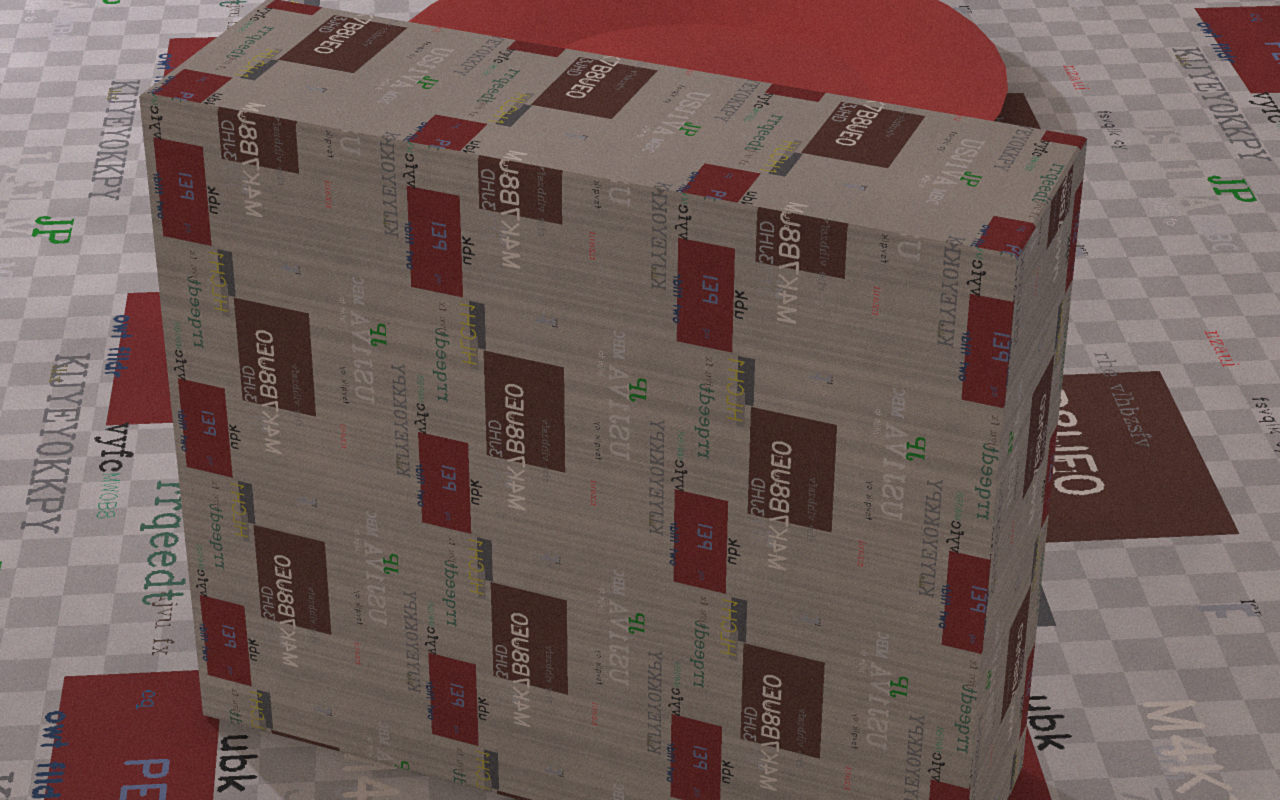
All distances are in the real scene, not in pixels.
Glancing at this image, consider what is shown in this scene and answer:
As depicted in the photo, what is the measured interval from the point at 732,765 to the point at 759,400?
0.341ft

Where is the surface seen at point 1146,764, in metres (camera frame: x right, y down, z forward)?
(0.131, 0.094, 0.682)

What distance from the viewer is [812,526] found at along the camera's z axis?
591mm

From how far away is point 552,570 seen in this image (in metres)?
0.626

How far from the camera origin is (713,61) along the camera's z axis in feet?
3.427

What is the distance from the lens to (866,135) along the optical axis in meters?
0.585

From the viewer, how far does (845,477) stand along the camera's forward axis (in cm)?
58.1

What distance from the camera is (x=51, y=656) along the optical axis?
0.719 meters

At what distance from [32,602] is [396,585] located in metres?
0.145

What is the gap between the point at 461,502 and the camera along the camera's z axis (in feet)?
2.054

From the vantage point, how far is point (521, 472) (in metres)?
0.615

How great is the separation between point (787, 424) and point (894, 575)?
4.3 cm

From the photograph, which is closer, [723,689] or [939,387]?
[939,387]

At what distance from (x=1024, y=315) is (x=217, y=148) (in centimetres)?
18.7

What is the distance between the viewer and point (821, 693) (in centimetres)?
61.3

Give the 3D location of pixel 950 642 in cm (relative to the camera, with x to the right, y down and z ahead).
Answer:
(7.0, 5.4, 59.2)

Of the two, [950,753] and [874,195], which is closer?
[874,195]

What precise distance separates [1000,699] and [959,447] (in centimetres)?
8.8

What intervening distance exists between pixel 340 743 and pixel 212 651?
1.61 inches

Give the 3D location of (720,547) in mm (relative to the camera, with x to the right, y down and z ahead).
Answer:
(18, 34, 603)
